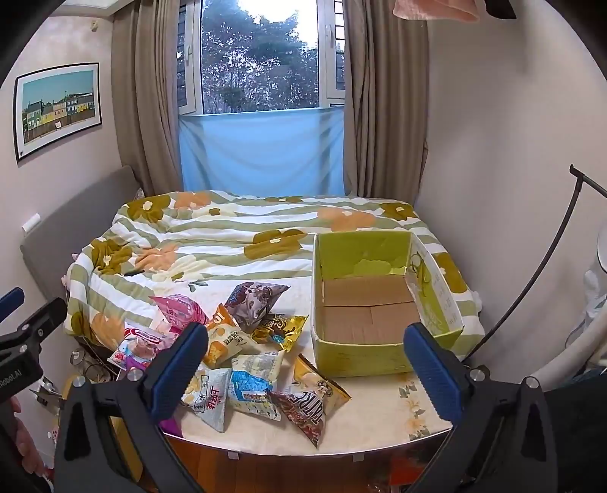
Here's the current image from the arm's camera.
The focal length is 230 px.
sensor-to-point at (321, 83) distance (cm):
126
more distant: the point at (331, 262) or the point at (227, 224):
point at (227, 224)
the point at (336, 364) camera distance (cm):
34
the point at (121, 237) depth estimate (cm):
96
